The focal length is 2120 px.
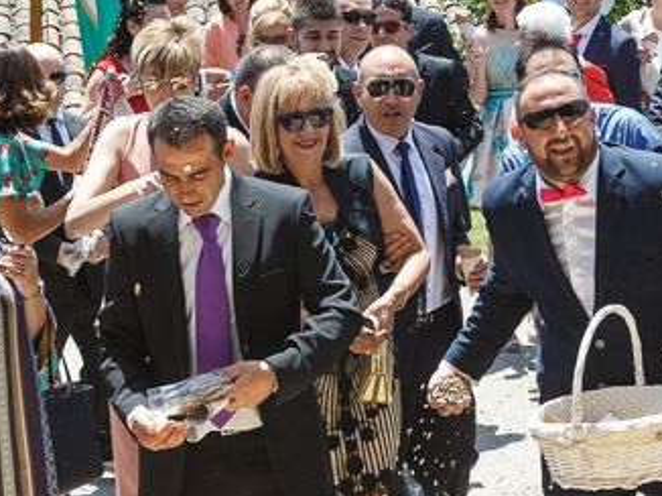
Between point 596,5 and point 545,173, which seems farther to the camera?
point 596,5

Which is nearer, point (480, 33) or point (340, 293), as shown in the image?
point (340, 293)

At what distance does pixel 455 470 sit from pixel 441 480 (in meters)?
0.07

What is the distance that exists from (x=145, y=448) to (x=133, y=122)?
1926mm

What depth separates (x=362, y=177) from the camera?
708cm

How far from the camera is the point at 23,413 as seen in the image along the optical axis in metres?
6.64

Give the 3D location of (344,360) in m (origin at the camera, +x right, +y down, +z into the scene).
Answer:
(0.04, 0.37, 7.01)

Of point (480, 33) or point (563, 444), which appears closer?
point (563, 444)

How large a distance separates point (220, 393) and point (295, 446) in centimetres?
41

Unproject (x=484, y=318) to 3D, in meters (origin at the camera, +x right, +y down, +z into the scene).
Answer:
(0.47, 0.22, 6.57)

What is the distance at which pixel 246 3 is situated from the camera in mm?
11565

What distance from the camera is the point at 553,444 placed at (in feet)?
18.9

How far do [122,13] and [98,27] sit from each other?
947 millimetres

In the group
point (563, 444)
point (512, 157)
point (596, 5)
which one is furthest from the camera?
point (596, 5)

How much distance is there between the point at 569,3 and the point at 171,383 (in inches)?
219

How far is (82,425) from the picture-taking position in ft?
23.3

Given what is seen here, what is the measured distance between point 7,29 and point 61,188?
52.0 ft

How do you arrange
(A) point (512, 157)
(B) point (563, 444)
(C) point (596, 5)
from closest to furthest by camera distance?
(B) point (563, 444)
(A) point (512, 157)
(C) point (596, 5)

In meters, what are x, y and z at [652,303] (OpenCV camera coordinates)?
(0.94, 0.16, 6.18)

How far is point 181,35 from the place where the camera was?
25.5ft

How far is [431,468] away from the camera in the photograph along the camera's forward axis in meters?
7.95

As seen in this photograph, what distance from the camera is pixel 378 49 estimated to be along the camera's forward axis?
7.86 meters

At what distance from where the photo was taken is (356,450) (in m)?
7.00
